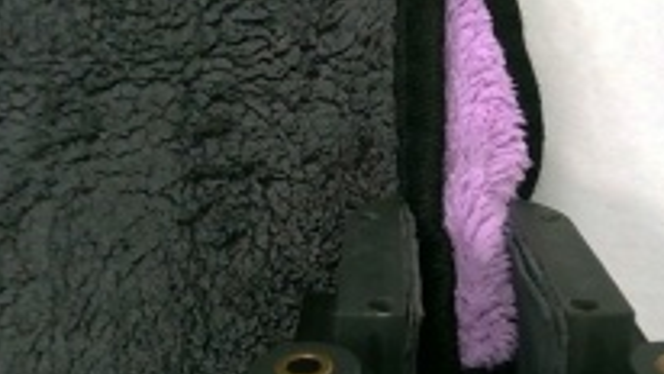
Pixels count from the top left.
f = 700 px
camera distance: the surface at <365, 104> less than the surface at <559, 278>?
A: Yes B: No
B
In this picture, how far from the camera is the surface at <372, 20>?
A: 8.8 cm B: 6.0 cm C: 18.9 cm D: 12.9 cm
D
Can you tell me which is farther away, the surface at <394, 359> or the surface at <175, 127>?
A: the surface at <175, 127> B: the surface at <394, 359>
A
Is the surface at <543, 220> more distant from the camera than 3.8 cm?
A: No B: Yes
B
